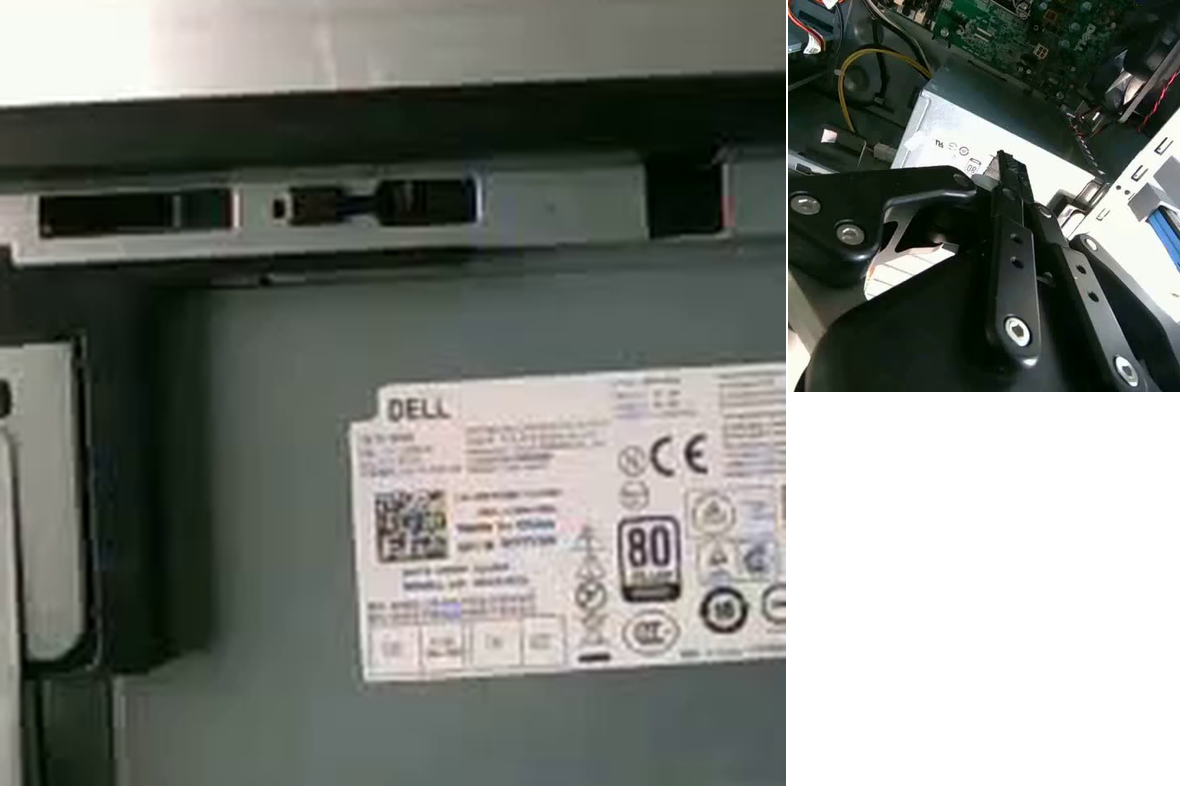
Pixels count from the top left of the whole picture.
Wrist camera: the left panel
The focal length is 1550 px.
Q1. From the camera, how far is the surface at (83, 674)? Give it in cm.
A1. 22.1 centimeters.

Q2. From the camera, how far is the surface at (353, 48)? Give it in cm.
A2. 38.1 centimeters.

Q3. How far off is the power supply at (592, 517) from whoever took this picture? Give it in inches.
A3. 8.7 inches.

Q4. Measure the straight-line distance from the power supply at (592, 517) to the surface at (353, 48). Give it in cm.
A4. 19.4 centimeters.

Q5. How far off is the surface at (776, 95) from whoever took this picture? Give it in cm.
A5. 20.5 centimeters.

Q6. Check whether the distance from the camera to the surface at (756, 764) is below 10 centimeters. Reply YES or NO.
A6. NO.

